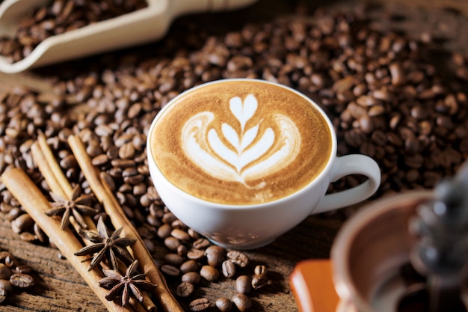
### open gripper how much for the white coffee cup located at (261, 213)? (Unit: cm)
8.6cm

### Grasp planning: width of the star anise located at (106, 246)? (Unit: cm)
3.1cm

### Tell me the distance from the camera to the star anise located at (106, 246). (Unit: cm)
45.7cm

